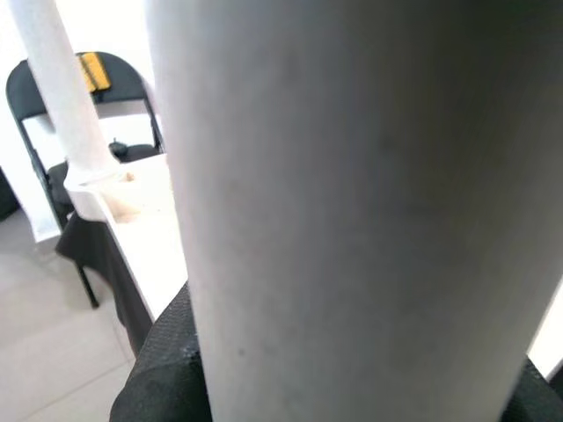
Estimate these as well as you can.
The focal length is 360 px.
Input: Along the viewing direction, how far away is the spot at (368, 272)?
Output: The depth of the spot at (368, 272) is 2.1 inches.
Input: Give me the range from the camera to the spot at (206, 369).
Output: From the viewpoint of this photo, the spot at (206, 369) is 2.7 inches away.
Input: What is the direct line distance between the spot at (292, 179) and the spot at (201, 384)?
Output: The direct distance between the spot at (292, 179) and the spot at (201, 384) works out to 1.8 inches.
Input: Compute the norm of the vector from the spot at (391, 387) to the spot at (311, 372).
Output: The spot at (391, 387) and the spot at (311, 372) are 0.6 inches apart.
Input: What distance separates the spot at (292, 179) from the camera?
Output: The spot at (292, 179) is at a depth of 2.0 inches.
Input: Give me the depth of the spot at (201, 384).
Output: By my estimate, the spot at (201, 384) is 2.7 inches from the camera.
